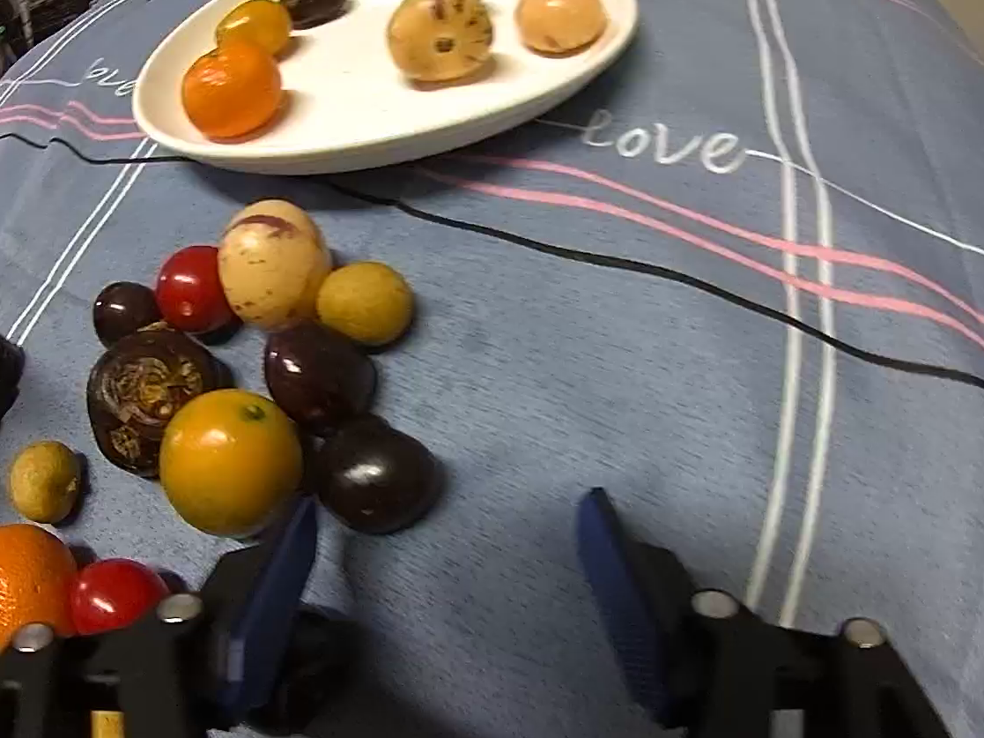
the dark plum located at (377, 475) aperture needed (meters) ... 0.03
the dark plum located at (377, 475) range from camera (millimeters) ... 125
